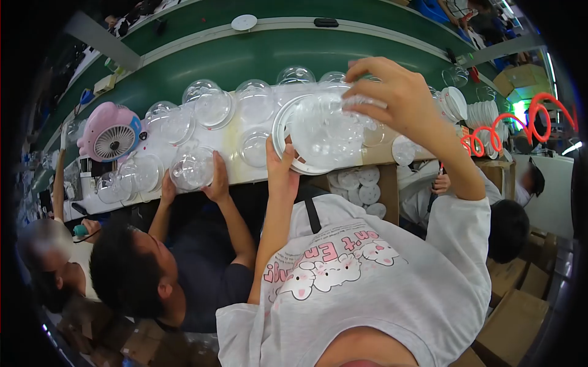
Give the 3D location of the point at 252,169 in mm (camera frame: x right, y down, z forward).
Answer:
(-158, -89, 612)

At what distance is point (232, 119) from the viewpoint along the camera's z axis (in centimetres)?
58.5

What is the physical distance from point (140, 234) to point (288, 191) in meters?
0.325

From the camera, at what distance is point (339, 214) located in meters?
0.511

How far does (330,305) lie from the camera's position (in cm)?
23.0

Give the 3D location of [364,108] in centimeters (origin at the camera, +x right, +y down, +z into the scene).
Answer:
(7.1, -9.5, 18.1)

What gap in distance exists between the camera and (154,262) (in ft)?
0.979

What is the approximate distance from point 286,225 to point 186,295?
35.7cm

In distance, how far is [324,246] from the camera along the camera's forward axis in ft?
1.108

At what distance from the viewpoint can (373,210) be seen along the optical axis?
0.954 m

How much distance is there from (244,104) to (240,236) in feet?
1.511

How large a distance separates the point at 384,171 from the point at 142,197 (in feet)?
3.771

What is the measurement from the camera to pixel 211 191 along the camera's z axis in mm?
549

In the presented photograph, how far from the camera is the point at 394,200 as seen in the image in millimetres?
893

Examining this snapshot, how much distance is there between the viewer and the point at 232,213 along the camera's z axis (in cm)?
61.7

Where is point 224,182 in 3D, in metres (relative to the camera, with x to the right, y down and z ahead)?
(-0.241, -0.044, 0.573)

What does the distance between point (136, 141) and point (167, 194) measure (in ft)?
0.856
